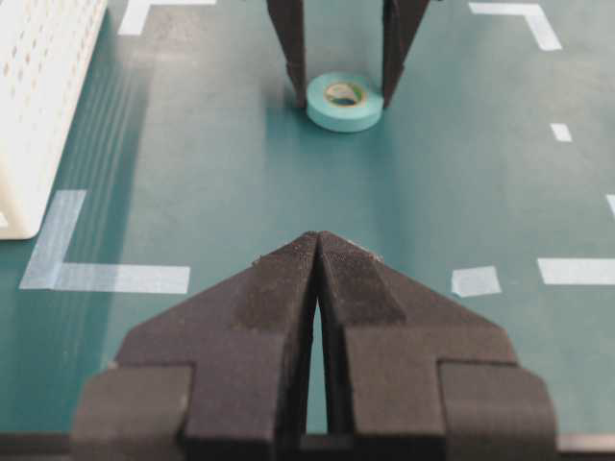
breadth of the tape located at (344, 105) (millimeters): 49
